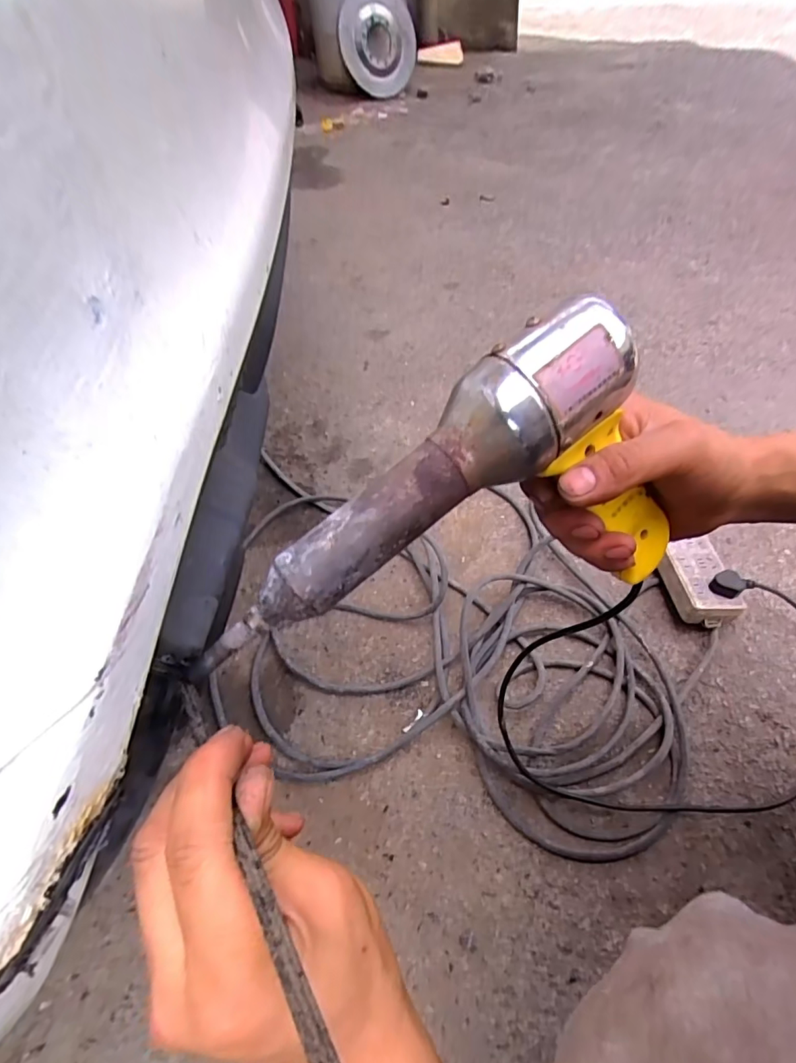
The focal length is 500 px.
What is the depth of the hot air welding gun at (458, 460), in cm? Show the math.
Edges: (199, 680), (597, 297)
Real size ≈ 26.8 cm
Apparent size = sqrt((597 - 199)^2 + (680 - 297)^2) = 552 px
Distance = focal length * real size / apparent size = 500 * 26.8 / 552 = 24.3 cm
